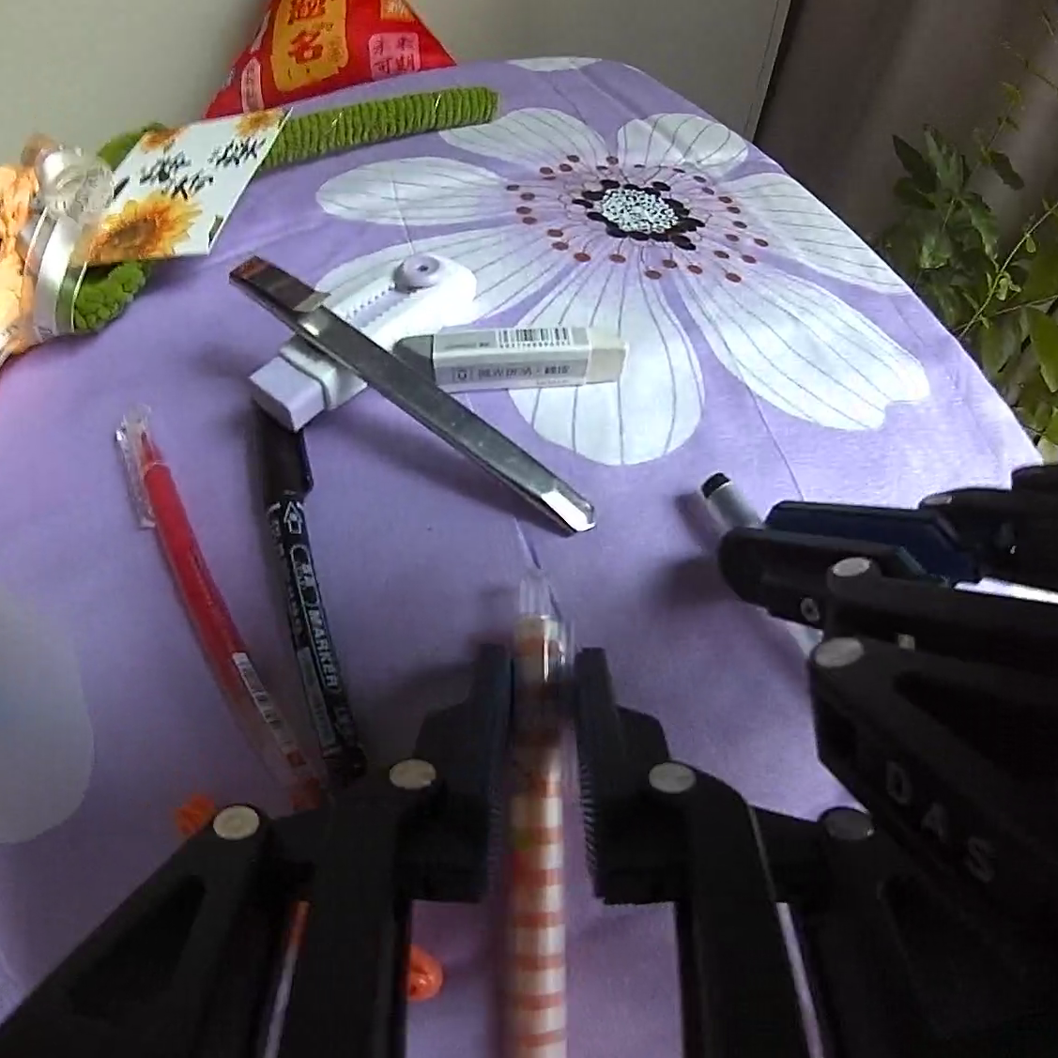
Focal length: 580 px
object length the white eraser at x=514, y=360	5.8 cm.
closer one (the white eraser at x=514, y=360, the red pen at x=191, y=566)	The red pen.
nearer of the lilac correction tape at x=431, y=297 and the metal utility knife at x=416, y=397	The metal utility knife.
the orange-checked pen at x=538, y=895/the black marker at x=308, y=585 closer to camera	The orange-checked pen.
